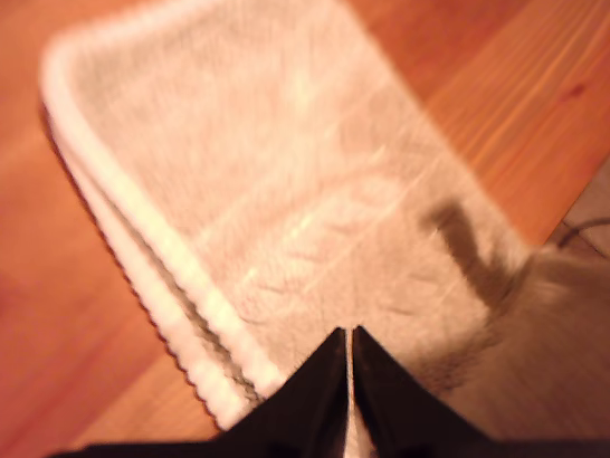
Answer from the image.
<question>Locate the towel with one point.</question>
<answer><303, 182></answer>
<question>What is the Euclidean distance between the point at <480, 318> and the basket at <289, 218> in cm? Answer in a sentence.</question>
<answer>I can't tell, because I don't see any basket.</answer>
<question>How far back from the lens is the point at <339, 66> in cm? Tell me briefly.</question>
<answer>Maybe 23.6 centimetres.</answer>
